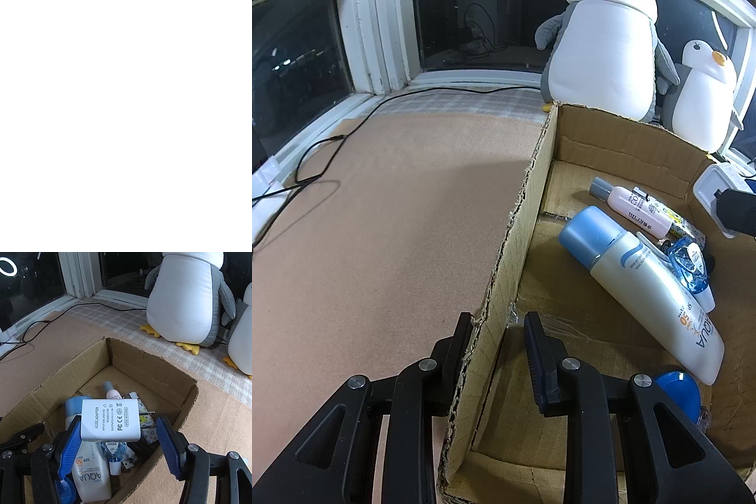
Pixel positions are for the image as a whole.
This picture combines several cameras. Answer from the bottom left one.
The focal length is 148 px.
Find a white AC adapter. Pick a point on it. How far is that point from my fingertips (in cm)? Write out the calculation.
Where the fingertips would meet: pixel (121, 420), depth ≈ 12.9 cm
White AC adapter: pixel (111, 421), depth ≈ 10.9 cm
Forward = object depth − fingertip depth = 10.9 − 12.9 = -2.0 cm
Right of the fingertips ≈ -0.8 cm
Down from the fingertips ≈ -0.5 cm
Total distance = √(forward² + right² + down²) = √((-2.0)² + (-0.8)² + (-0.5)²) = 2.2 cm
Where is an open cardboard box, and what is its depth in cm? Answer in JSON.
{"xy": [150, 369], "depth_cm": 21.6}
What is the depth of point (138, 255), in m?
0.334
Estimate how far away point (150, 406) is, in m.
0.217
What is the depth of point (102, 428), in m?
0.105
